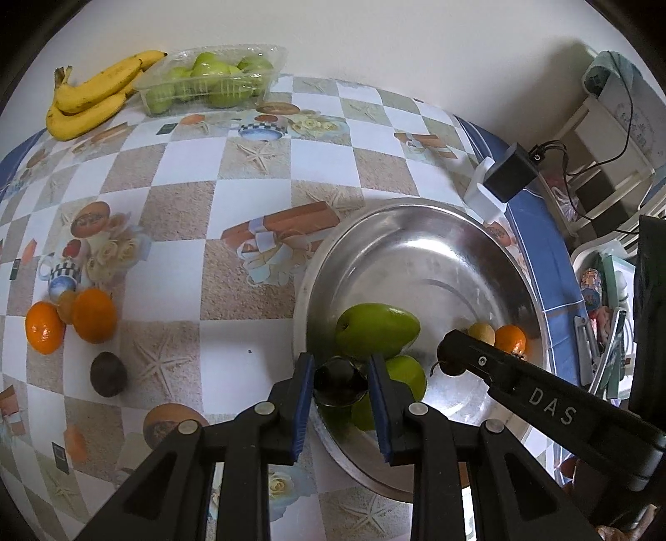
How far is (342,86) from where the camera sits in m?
0.292

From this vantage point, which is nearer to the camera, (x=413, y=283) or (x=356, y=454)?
(x=356, y=454)

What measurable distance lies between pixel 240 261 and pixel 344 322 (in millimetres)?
85

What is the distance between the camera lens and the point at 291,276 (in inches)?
6.98

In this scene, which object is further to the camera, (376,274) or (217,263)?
(376,274)

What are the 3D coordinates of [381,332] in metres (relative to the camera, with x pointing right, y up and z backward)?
(0.026, -0.024, -0.147)

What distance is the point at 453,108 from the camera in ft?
1.168

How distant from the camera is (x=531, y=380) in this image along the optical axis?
6.4cm

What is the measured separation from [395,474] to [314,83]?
1.491 feet

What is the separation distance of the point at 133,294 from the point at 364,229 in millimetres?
175

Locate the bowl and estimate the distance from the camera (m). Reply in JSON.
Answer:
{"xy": [421, 233], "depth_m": 0.209}

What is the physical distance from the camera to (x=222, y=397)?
13.8 centimetres

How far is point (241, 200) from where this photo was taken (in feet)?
0.611

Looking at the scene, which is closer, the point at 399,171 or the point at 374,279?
the point at 374,279

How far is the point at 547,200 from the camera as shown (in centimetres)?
37.8

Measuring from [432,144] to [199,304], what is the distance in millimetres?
338

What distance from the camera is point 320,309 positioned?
0.155 meters

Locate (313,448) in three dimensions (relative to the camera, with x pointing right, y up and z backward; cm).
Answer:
(-1.5, -10.0, -14.1)
